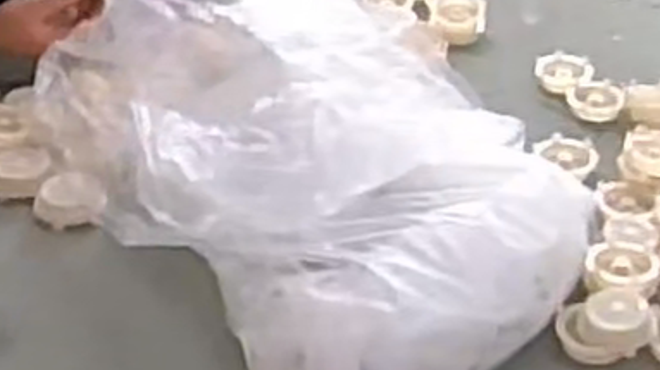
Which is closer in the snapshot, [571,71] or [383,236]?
[383,236]

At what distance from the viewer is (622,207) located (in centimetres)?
100.5

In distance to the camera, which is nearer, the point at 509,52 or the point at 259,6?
the point at 259,6

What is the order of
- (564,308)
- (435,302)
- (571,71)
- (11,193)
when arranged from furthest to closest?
(571,71), (11,193), (564,308), (435,302)

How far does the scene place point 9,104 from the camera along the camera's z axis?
1.082m

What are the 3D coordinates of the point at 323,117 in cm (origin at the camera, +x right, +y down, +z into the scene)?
(-0.5, -4.6, 87.2)

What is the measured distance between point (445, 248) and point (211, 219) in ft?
0.511

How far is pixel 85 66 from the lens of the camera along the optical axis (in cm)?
104.3

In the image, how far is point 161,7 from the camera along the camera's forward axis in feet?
3.191

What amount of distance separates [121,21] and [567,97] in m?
0.417

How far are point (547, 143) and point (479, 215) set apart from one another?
0.252 m

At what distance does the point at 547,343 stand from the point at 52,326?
344 millimetres

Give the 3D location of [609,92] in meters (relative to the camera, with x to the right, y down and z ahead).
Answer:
(0.260, -0.086, 1.153)

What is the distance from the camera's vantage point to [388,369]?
31.77 inches

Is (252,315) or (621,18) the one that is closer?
(252,315)

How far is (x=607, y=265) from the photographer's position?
0.919 m

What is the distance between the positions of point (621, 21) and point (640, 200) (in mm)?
341

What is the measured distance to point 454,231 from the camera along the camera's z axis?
857 mm

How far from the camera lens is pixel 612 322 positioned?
34.02 inches

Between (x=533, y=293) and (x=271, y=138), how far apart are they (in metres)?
0.205

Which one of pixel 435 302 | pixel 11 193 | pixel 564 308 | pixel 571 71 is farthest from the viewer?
pixel 571 71

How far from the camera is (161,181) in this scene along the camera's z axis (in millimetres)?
801

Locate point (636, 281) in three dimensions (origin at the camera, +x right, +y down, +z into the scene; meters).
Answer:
(0.222, 0.071, 0.903)
